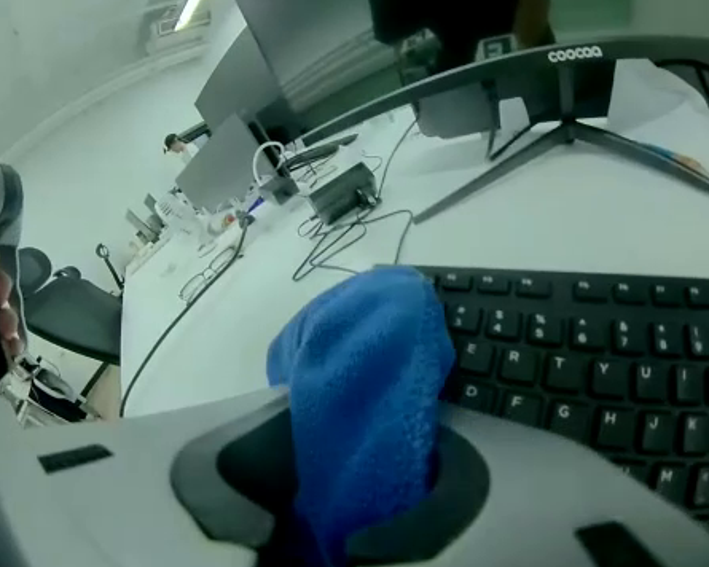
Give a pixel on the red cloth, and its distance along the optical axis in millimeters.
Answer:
There isn't a red cloth in this view.
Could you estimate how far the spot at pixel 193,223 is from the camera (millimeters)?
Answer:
535 mm.
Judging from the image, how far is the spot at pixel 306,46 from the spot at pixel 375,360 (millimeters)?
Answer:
Somewhere around 310 mm.
